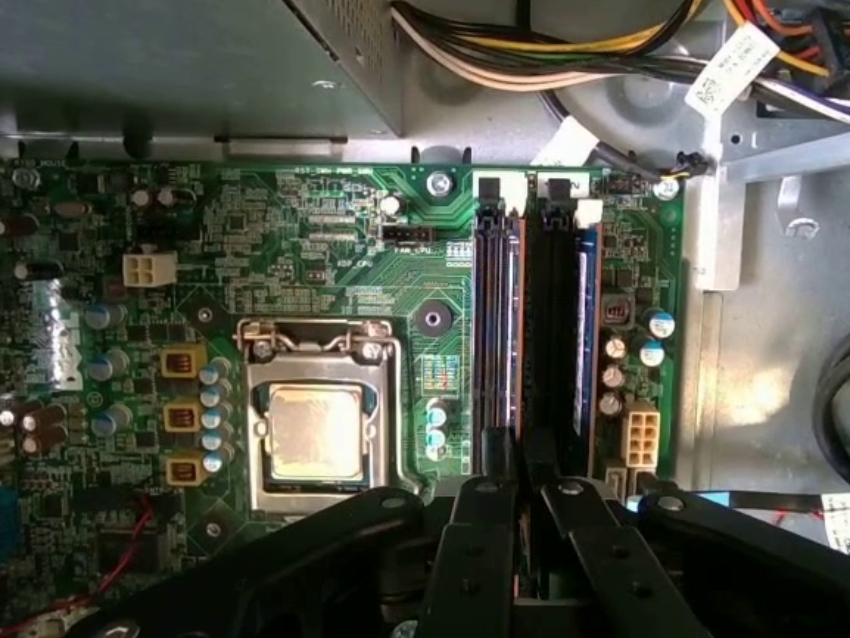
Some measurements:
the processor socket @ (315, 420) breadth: 3 cm
